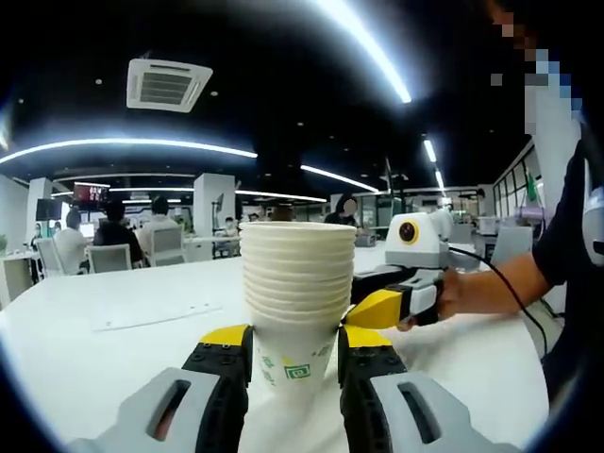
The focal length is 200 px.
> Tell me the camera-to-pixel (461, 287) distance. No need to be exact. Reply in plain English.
Depth: 185 mm.
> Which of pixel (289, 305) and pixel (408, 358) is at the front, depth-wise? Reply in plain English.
Pixel (289, 305) is closest.
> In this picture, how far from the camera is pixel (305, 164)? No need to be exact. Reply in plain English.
Around 4910 mm.
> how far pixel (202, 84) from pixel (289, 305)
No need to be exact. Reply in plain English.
It's about 2485 mm.
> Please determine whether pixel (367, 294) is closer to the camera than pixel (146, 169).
yes
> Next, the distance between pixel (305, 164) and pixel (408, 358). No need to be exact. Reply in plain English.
About 5128 mm.
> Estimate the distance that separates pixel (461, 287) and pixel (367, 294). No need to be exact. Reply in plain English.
It comes to 131 mm.
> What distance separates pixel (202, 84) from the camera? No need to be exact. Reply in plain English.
That's 1540 mm.
